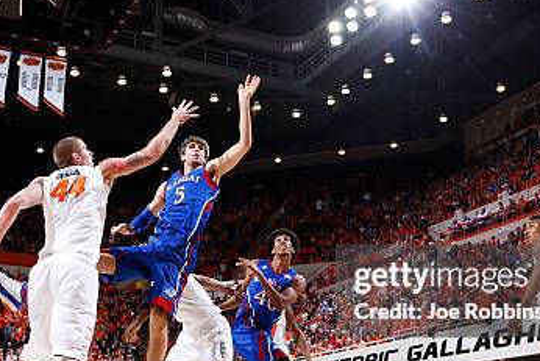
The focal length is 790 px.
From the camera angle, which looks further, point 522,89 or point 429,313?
point 522,89

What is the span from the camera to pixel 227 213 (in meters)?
32.6

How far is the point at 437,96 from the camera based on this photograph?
25821 mm

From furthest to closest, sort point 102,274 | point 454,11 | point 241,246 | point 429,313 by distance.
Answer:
point 241,246 > point 454,11 > point 429,313 > point 102,274

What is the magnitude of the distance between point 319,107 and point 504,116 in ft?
21.8

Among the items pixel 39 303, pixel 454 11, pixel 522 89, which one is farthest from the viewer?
pixel 522 89

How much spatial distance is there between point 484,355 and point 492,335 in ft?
1.39

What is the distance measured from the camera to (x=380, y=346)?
17.7 m

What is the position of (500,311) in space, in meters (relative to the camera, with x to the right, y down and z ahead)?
(4.62, 2.64, 15.90)

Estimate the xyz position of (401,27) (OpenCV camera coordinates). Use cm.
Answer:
(347, -402, 2079)

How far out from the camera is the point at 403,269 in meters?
20.1

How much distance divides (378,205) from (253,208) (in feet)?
18.1

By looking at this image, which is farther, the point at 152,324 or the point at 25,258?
the point at 25,258

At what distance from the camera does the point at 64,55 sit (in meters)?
20.1

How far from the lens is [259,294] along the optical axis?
7.25 meters

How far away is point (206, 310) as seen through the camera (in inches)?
254

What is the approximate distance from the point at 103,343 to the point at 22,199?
859 inches

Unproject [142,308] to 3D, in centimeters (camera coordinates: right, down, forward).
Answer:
(-93, 94, 572)

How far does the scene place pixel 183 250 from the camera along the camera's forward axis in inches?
226

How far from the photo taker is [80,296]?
4121 mm

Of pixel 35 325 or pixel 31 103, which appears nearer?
pixel 35 325

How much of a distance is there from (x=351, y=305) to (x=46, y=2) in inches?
590

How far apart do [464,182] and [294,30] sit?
7651mm
